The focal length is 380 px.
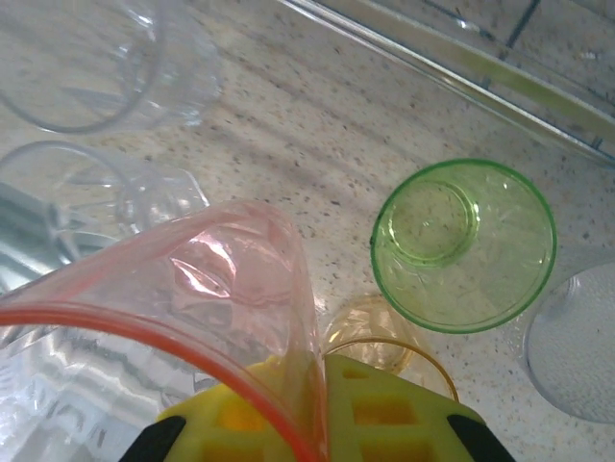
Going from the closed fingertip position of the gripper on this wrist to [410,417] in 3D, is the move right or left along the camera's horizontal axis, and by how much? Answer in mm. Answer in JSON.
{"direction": "right", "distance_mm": 16}

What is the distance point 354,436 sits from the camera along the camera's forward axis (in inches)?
2.27

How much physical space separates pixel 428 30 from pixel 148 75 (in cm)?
16.9

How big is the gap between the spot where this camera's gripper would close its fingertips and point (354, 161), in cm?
15.8

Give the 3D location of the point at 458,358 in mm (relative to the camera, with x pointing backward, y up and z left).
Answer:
(-241, -79, -96)

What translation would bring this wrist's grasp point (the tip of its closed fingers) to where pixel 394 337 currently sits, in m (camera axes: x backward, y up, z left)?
(-0.148, -0.031, -0.054)

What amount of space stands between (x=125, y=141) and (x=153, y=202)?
0.141 feet

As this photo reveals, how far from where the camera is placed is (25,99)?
0.246m

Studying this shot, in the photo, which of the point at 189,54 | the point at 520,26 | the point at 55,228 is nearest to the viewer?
the point at 520,26

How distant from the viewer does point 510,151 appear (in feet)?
0.707

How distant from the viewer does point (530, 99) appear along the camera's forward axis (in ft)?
0.687

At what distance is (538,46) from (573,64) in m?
0.021

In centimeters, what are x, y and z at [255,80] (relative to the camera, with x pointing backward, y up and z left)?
(-22.6, 9.3, 3.2)

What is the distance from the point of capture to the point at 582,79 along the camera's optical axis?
8.05 inches

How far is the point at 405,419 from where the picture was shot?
68 millimetres

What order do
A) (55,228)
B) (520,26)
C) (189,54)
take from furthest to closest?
(55,228) > (189,54) > (520,26)

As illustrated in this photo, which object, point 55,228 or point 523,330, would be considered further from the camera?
point 55,228

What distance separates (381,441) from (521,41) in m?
0.227

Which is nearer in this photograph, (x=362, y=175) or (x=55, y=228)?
(x=362, y=175)

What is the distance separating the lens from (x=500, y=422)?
0.245 metres

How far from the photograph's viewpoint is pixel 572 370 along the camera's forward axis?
23.3 centimetres

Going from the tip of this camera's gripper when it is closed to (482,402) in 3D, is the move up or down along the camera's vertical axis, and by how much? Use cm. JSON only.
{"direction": "down", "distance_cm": 7.5}

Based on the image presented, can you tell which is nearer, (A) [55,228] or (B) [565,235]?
(B) [565,235]

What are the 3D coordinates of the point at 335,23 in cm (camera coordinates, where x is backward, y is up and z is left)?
(-21.5, 12.1, -1.5)

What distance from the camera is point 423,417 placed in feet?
0.205

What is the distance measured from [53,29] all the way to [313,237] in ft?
0.690

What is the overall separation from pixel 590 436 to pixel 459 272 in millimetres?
138
